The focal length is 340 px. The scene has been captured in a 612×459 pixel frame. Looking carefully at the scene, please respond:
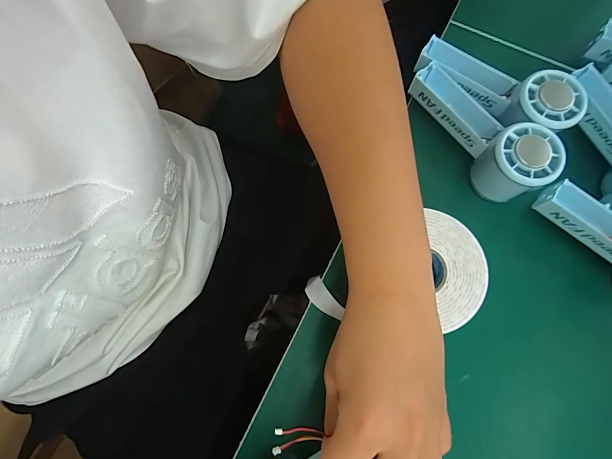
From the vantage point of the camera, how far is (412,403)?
198 millimetres

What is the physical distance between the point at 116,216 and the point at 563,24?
0.627 meters

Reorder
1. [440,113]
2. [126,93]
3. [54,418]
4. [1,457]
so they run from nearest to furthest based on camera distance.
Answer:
[126,93] < [440,113] < [54,418] < [1,457]

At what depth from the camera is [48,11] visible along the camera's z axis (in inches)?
6.42

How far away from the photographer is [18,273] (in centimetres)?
22.5

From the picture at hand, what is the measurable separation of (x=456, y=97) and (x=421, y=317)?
232mm

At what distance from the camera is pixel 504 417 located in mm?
297

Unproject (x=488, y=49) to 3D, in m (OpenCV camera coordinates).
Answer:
(0.211, -0.208, 0.395)

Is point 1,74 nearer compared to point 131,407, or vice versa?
point 1,74

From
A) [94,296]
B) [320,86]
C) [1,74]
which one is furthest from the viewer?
[94,296]

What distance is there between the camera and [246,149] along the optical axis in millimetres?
564

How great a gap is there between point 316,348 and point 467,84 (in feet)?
0.942

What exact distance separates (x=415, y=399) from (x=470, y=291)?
0.135 m

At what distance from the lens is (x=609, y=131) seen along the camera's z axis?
12.72 inches

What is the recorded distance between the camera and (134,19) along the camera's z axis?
0.207m

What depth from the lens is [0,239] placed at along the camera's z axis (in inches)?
7.81

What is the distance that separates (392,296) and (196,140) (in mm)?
352

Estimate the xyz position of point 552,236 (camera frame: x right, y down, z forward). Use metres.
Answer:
(0.235, 0.007, 0.325)

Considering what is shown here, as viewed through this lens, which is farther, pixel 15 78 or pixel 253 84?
pixel 253 84

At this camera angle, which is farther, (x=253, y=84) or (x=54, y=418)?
(x=253, y=84)

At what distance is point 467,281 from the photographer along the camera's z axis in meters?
0.302

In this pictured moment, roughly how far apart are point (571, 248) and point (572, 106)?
0.130 m

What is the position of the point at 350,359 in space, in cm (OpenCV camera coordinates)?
(2.8, 8.1, 21.4)
